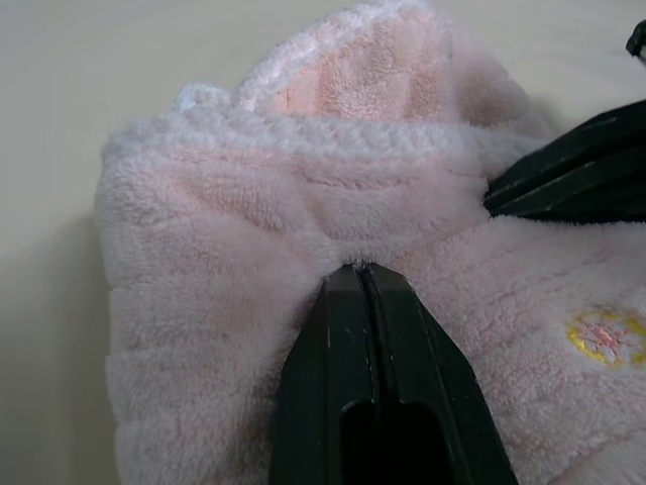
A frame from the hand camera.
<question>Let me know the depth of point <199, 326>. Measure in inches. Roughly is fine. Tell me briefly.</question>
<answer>Around 3 inches.</answer>
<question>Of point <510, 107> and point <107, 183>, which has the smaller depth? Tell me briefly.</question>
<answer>Point <107, 183> is the nearer one.</answer>
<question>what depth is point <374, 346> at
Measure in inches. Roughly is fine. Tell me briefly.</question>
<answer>Point <374, 346> sits about 3 inches away.</answer>
